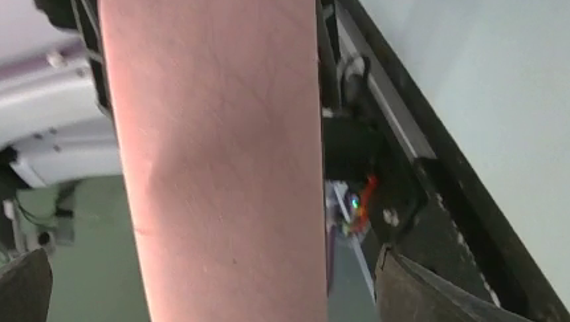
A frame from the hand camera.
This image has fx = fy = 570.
closer one? the point at (432,235) / the point at (170,78)
The point at (170,78).
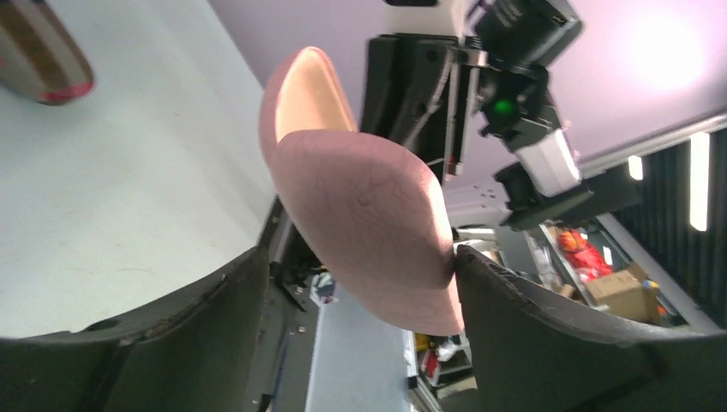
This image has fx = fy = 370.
closer one? the point at (449,144) / the point at (683,161)
The point at (449,144).
